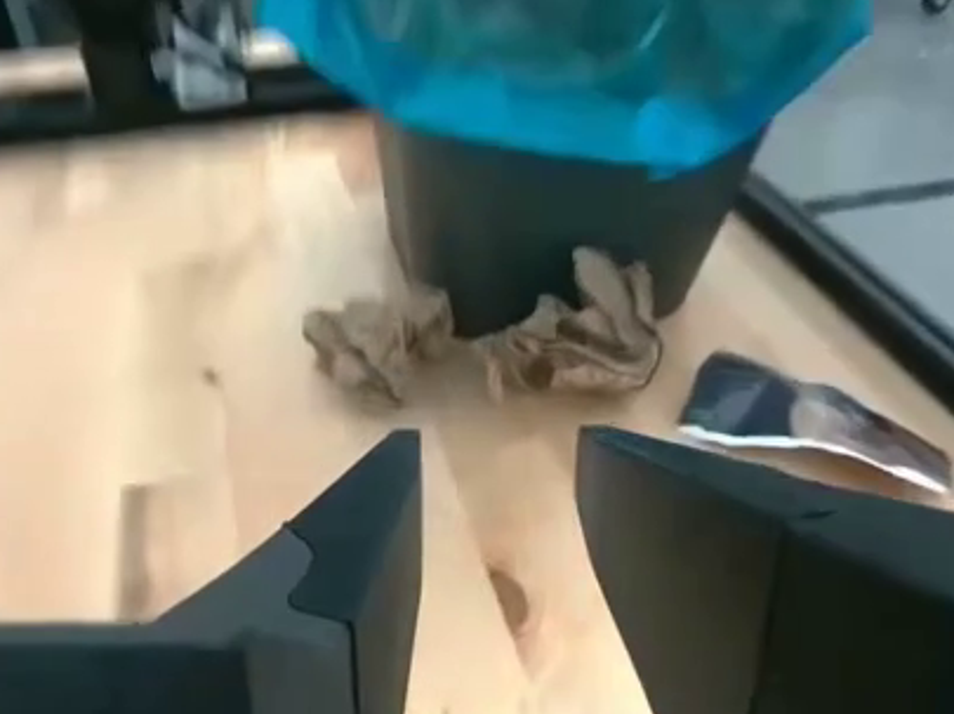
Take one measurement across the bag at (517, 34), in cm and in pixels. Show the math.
Real span: about 20.2 cm
Edges: (283, 34), (863, 34)
Span in pixels = 863 - 283 = 580 px
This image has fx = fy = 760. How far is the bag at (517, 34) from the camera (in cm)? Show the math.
Distance = focal length * real span / span in pixels = 760 * 20.2 / 580 = 26.5 cm
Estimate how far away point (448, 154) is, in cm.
31.3
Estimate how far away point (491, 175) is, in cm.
31.1
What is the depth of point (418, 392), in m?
0.354
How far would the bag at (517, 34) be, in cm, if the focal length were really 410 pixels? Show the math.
Distance = focal length * real span / span in pixels = 410 * 20.2 / 580 = 14.3 cm
